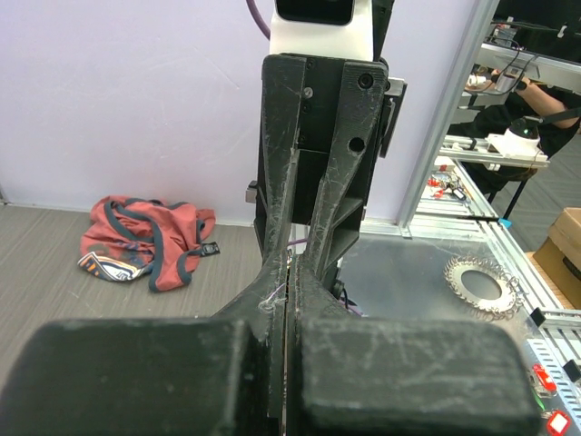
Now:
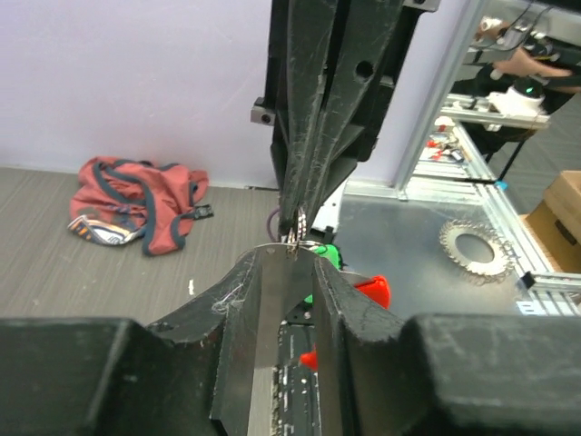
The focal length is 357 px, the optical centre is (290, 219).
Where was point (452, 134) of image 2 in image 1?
[453, 174]
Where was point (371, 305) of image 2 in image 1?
on the gripper
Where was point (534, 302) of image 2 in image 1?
[545, 339]
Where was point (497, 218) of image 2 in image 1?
[503, 255]
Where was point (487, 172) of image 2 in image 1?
[490, 209]
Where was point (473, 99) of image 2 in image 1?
[472, 140]
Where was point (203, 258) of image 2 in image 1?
[209, 294]
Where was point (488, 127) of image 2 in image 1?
[489, 167]
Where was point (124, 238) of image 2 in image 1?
[132, 274]
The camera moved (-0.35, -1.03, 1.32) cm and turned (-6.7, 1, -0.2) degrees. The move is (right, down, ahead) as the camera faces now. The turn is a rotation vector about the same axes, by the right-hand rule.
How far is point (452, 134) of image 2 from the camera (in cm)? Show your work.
Same point in image 1: (453, 174)
Lens distortion: small
With the camera's turn undone = (453, 174) rotated by (6.7, -1, 0.2) degrees = (449, 132)
Parallax in x = 449 − 452 = -3 px, too small to triangulate
Depth by eye ≈ 111.6 cm
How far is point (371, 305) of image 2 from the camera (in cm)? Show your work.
Same point in image 1: it moves with the camera, so can't triangulate
Depth by eye ≈ 9.0 cm
